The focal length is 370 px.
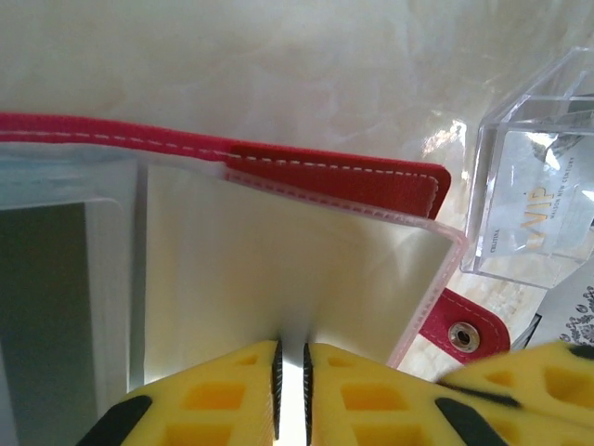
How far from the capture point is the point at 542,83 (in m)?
0.180

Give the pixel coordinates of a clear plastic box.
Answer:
(533, 185)

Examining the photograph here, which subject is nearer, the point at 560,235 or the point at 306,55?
the point at 306,55

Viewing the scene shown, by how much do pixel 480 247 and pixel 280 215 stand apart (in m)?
0.179

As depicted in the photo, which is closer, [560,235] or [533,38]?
[533,38]

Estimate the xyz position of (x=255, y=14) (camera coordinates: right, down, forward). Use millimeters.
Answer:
(-7, -44, 76)

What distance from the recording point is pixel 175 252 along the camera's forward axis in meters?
0.076

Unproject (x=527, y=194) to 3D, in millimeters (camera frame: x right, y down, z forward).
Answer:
(121, -16, 185)

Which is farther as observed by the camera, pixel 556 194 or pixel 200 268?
pixel 556 194

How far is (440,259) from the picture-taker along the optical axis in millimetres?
80

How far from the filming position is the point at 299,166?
7.6 centimetres

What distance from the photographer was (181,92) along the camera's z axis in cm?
7.2

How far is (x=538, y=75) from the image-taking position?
0.600 feet

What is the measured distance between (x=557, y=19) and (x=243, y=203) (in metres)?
0.192

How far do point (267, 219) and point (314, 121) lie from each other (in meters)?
0.036

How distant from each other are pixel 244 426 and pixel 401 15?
4.33 inches

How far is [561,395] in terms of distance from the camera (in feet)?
0.279

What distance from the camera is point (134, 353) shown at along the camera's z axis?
7.9 centimetres
